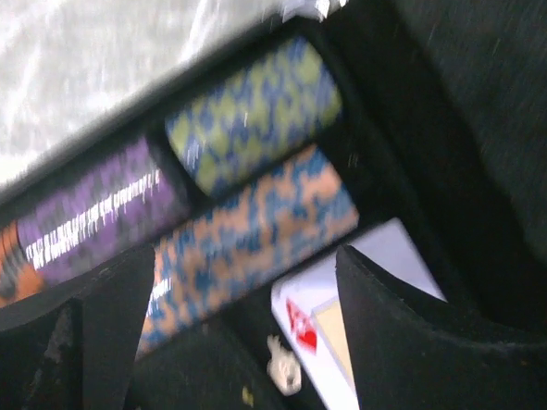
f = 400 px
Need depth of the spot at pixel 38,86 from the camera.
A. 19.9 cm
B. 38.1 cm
A
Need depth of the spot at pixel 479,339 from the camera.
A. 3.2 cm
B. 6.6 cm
B
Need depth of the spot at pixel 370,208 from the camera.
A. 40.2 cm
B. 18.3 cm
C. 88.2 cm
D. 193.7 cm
B
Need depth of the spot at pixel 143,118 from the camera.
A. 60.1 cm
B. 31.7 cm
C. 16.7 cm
C
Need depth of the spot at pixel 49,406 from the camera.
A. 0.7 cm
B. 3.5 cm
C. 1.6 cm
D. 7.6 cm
D
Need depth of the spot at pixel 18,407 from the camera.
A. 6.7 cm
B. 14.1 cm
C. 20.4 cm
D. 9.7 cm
A
